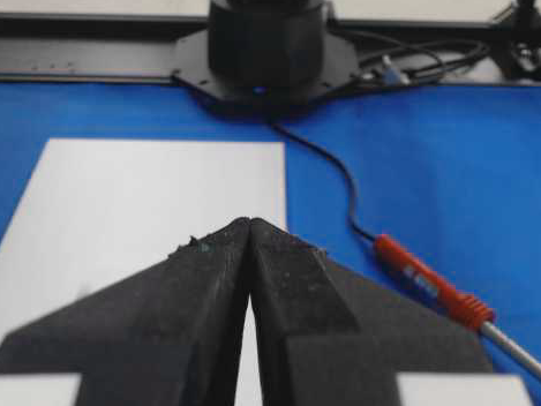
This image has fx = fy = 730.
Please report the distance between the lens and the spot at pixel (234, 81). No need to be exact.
Roughly 76 cm
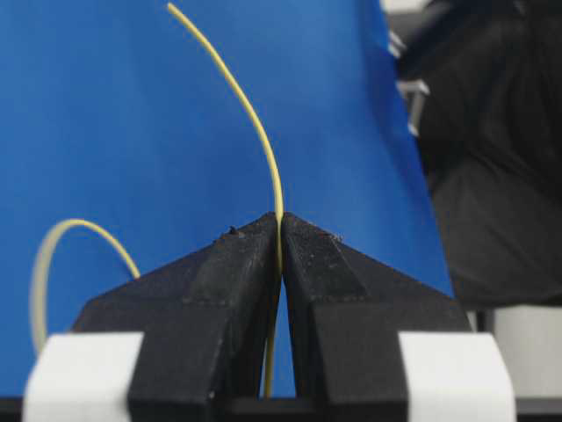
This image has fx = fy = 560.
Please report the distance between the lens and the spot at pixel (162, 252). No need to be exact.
Roughly 30 cm
